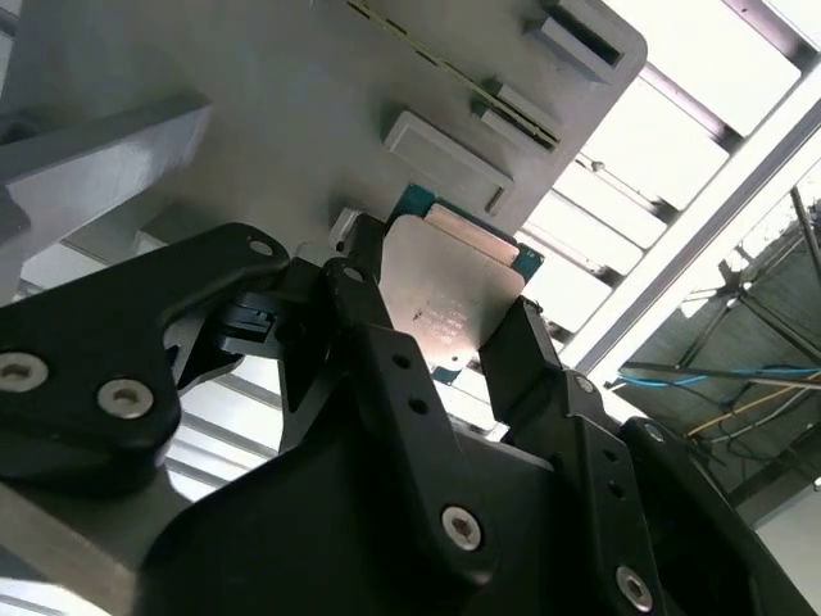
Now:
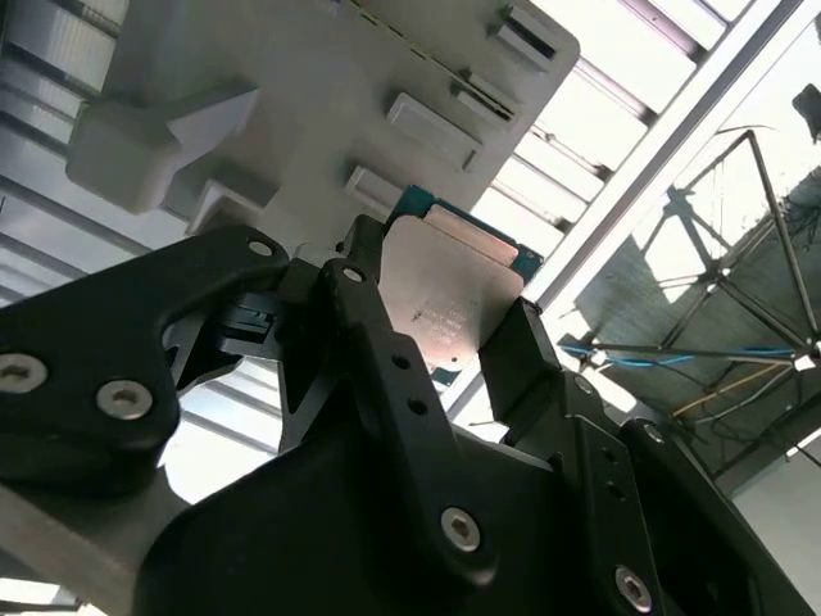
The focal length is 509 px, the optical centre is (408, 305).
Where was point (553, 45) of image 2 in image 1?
[616, 46]
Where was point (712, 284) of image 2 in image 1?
[732, 298]
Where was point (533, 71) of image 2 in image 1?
[583, 81]
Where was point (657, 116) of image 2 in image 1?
[743, 139]
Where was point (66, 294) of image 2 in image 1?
on the gripper
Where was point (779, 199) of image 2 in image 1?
[806, 209]
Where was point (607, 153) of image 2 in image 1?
[673, 190]
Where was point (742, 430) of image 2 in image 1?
[760, 450]
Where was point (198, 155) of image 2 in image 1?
[104, 211]
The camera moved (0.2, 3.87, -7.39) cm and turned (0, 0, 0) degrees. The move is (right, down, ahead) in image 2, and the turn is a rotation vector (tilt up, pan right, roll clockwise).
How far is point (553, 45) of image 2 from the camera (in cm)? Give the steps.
Match in image 1: (616, 46)
Lens distortion: small
Corrected for the turn = (616, 46) rotated by (0, 0, 0) degrees = (616, 46)
Disparity in x = 616 - 553 = 63 px
Pixels from centre = 616 - 408 = 208 px
Depth = (focal length * move right - pixels from centre * move ahead) / disparity = (509 * 0.2 - 208 * (-7.39)) / 63 = (101.8 - (-1537.12)) / 63 = 1638.92 / 63 = 26.0 cm
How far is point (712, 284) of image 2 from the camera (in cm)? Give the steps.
Match in image 1: (732, 298)
Lens distortion: small
Corrected for the turn = (732, 298) rotated by (0, 0, 0) degrees = (732, 298)
Disparity in x = 732 - 712 = 20 px
Pixels from centre = 732 - 408 = 324 px
Depth = (focal length * move right - pixels from centre * move ahead) / disparity = (509 * 0.2 - 324 * (-7.39)) / 20 = (101.8 - (-2394.36)) / 20 = 2496.16 / 20 = 124.8 cm
